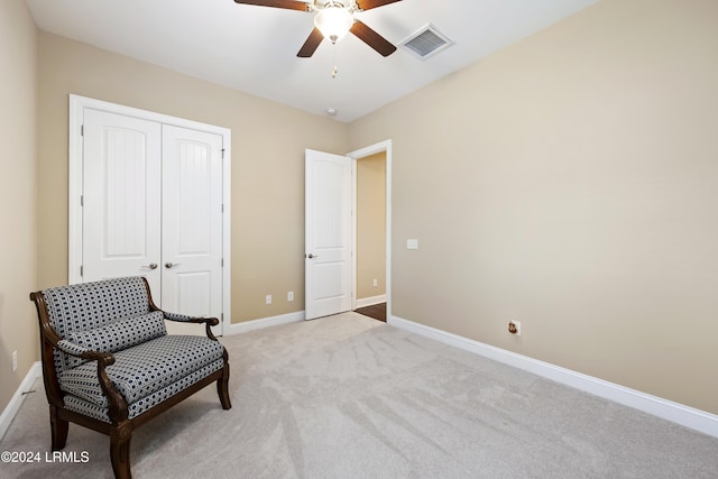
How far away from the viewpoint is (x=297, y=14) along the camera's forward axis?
2287mm

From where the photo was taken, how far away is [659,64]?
77.0 inches

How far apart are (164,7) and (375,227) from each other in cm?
358

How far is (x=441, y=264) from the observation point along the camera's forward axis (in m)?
3.31

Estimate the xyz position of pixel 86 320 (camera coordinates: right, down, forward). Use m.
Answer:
(-1.65, 0.49, 1.79)

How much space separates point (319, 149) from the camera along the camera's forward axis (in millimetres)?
4289

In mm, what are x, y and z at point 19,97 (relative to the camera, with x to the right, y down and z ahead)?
(-2404, -1009, 2082)

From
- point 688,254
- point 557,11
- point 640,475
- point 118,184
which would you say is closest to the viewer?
point 640,475

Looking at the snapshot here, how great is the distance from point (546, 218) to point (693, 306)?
3.36 ft

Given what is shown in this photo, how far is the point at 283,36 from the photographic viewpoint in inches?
100

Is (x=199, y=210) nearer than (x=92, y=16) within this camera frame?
No

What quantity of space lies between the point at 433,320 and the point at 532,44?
284cm

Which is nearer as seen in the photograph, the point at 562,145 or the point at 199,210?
the point at 562,145

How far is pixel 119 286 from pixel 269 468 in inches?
61.2

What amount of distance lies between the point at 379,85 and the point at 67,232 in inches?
134

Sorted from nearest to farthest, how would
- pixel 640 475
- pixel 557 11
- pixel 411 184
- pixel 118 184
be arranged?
pixel 640 475 < pixel 557 11 < pixel 118 184 < pixel 411 184

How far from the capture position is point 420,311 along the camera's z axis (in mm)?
3545

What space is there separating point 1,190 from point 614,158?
160 inches

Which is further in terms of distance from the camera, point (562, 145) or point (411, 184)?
point (411, 184)

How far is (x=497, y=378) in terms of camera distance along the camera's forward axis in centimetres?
246

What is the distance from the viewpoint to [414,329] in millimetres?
3594

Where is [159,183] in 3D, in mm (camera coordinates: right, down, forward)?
(-2050, -577, 3025)

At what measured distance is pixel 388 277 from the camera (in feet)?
12.9
